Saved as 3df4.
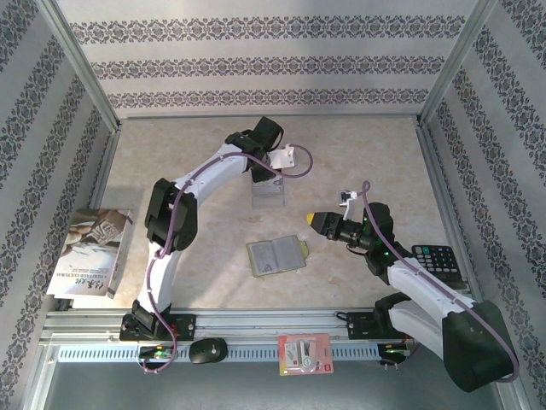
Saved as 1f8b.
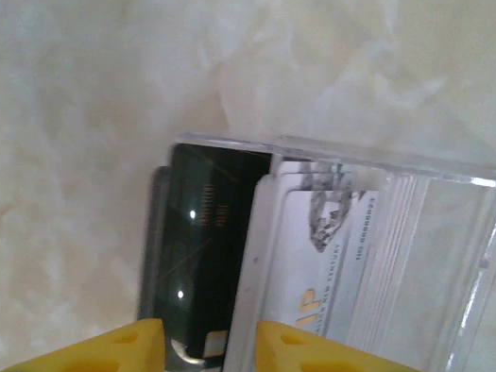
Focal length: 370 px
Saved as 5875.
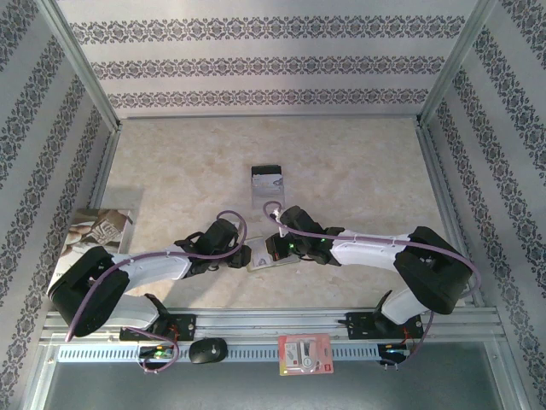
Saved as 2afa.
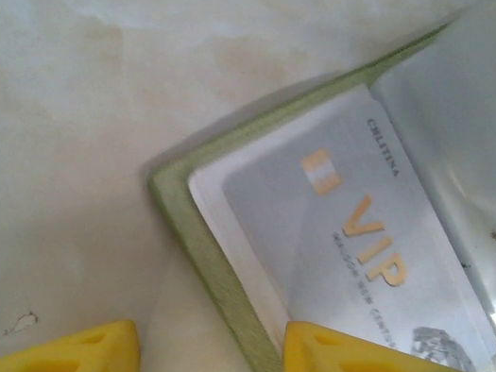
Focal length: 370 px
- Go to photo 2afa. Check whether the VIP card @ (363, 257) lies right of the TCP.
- Yes.
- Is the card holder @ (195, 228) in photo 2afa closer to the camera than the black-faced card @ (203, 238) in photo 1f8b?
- Yes.
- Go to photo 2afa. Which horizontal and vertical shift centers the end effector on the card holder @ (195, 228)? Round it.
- Left by 0 cm, then up by 2 cm.
